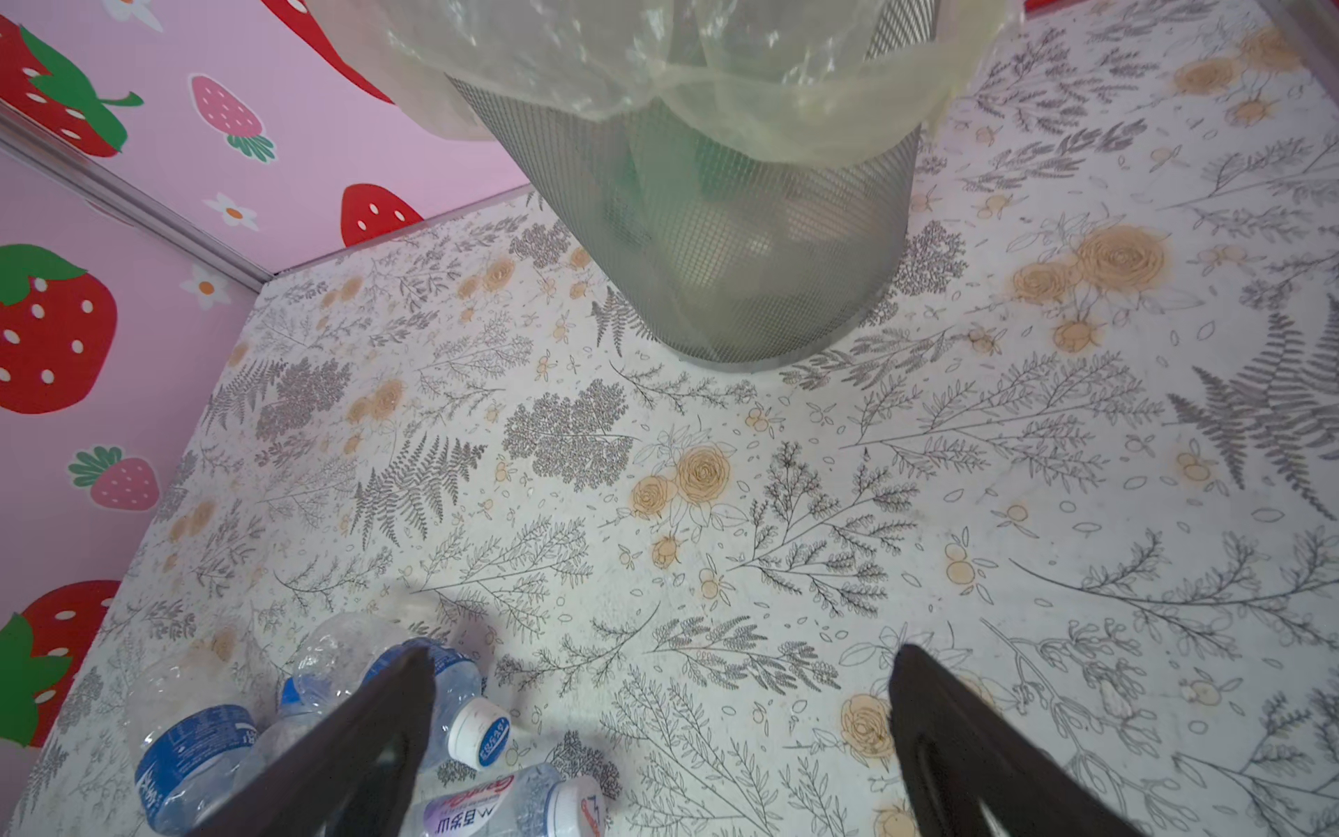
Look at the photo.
Query: Give your best guess for how wide the white cap @ column 481, row 727 is.
Result: around 0.03 meters
Query: What's the distance to the blue label @ column 216, row 730 from the camera position?
Result: around 0.36 meters
Query: How far away from the viewer does the white cap @ column 481, row 727 sit?
Result: around 0.27 meters
Query: How far from the camera would you say the bottle @ column 527, row 803 is?
Result: around 0.25 meters
